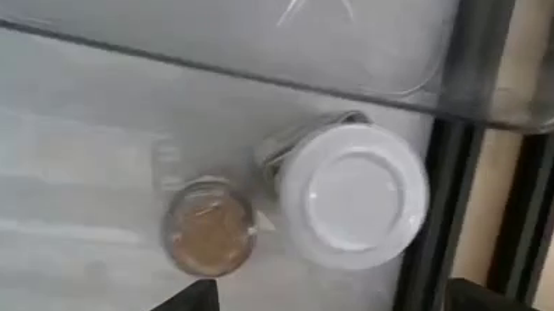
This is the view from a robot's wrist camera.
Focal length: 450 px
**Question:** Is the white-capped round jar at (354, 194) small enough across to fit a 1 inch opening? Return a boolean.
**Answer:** False

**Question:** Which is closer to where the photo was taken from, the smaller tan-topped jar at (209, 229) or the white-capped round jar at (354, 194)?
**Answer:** The white-capped round jar is in front.

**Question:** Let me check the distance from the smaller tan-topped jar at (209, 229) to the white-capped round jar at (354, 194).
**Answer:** Just about 2.8 inches.

